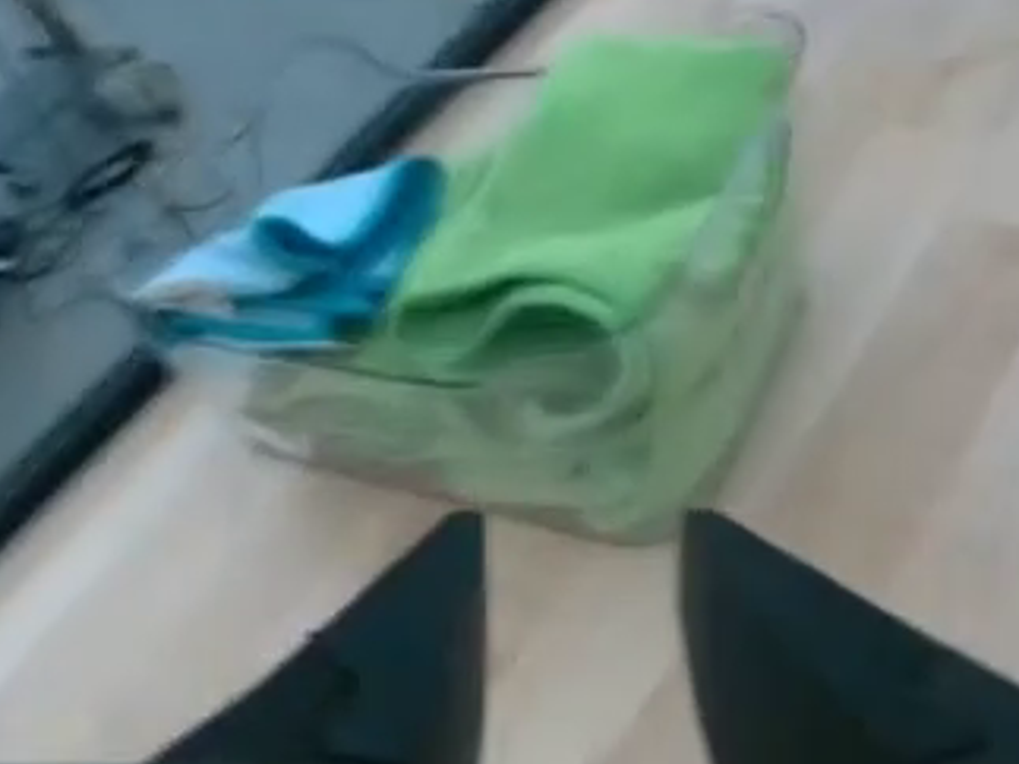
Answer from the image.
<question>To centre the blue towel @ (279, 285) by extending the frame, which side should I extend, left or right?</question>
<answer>Left</answer>
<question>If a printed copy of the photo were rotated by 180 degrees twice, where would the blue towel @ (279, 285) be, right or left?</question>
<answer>Left</answer>
